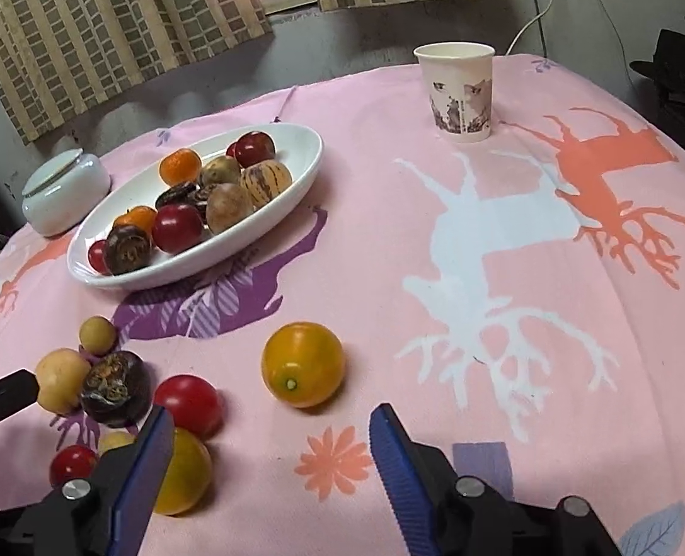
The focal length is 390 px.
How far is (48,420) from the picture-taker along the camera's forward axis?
19.0 cm

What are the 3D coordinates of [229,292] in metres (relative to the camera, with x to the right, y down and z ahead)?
(-0.073, 0.009, 0.244)

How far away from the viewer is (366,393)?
0.17m

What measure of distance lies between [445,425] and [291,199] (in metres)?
0.18

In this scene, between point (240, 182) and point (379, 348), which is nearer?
point (379, 348)

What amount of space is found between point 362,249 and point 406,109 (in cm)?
24.1

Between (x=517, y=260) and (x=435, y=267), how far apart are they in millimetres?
50

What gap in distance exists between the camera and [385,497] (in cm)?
13.4

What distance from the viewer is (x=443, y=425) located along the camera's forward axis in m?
0.15

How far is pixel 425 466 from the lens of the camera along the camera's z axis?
3.39 inches

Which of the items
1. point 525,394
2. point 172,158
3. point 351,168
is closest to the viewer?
point 525,394

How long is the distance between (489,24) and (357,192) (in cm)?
89.8

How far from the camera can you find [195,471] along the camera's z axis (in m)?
0.13

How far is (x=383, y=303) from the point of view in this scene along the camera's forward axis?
0.688 feet

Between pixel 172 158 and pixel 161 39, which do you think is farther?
pixel 161 39

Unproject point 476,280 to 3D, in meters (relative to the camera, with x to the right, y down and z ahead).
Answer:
(0.074, 0.000, 0.206)

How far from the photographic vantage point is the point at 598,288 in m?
0.18
